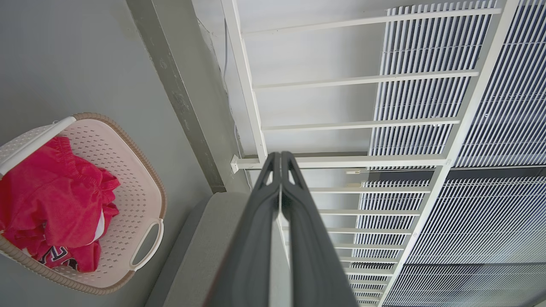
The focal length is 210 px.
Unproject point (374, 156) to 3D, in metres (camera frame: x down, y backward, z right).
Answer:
(0.039, -0.927, 0.452)

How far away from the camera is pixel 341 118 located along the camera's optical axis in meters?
0.942

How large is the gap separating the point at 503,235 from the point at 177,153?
1.763 metres

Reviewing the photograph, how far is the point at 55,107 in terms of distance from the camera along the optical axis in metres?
0.394

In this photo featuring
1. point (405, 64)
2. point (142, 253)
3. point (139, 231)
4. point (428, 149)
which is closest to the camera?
point (139, 231)

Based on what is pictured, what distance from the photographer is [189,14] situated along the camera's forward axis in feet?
2.488

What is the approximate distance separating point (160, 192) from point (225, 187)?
0.513m

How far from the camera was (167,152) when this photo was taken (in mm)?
719

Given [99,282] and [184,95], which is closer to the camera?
[99,282]

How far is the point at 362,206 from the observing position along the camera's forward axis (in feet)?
3.832

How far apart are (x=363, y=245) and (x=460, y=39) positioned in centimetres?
116.9

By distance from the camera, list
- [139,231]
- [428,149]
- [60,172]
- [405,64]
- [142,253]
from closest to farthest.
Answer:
[60,172]
[139,231]
[142,253]
[405,64]
[428,149]

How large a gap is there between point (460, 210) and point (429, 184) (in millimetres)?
305

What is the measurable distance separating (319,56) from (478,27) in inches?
19.61

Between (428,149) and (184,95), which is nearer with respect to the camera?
(184,95)

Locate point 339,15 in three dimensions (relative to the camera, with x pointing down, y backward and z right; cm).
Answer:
(-45.9, -71.9, 23.2)

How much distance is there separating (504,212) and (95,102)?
1769 millimetres

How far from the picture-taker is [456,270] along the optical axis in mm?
1339

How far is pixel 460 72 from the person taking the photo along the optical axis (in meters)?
0.681

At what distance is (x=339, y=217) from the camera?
1243mm

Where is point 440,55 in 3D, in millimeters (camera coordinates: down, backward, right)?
(-310, -685, 565)

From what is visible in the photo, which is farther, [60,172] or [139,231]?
[139,231]

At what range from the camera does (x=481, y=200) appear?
1.010 meters
